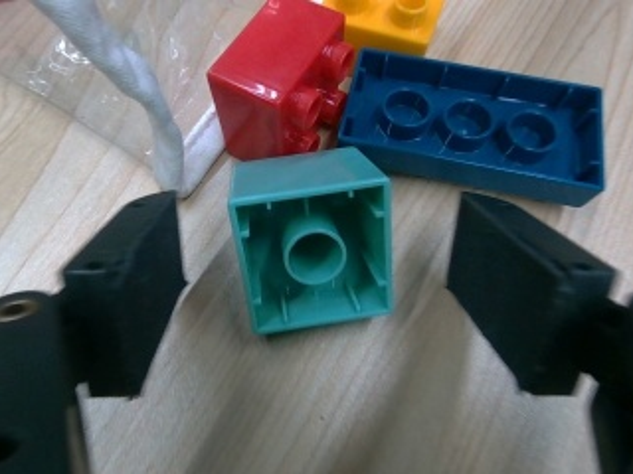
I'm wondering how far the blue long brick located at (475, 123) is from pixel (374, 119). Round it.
0.03 metres
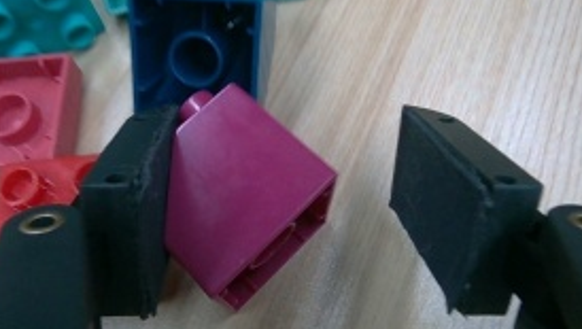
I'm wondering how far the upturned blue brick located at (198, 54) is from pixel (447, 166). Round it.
0.06 metres
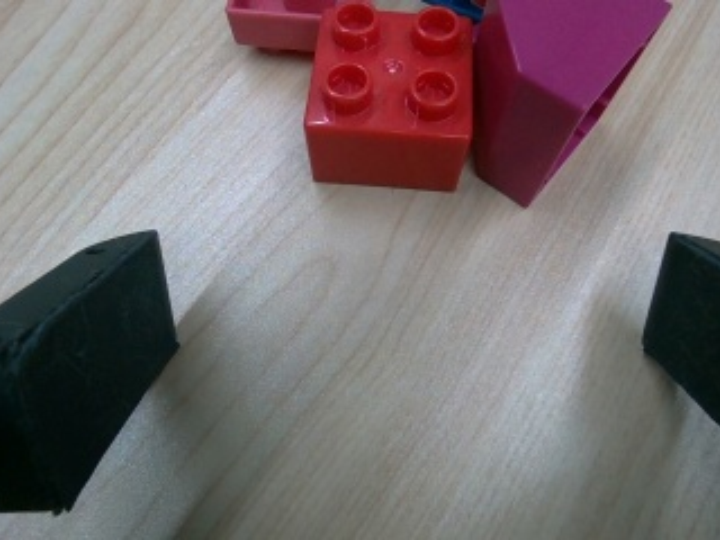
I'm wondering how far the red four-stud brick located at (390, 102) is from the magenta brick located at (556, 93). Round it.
0.03 metres
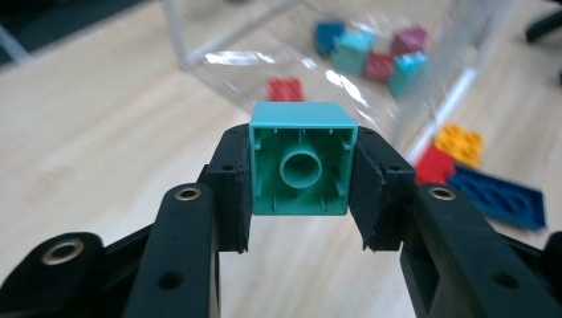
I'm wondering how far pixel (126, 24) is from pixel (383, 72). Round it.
0.32 metres
